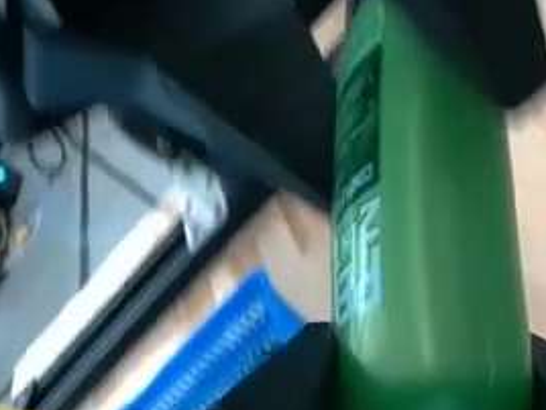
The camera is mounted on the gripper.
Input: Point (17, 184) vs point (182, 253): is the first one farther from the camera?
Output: yes
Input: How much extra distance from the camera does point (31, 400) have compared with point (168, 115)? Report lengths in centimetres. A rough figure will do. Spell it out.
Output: fifty-four centimetres
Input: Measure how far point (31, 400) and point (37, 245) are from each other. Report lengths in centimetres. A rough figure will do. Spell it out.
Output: two hundred seventy-five centimetres
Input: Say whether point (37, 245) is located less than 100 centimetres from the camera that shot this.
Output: no
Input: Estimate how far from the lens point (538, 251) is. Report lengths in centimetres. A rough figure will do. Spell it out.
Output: thirty-two centimetres
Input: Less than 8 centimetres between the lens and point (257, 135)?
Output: no
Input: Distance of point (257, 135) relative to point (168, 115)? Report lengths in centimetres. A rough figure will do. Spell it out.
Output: two centimetres
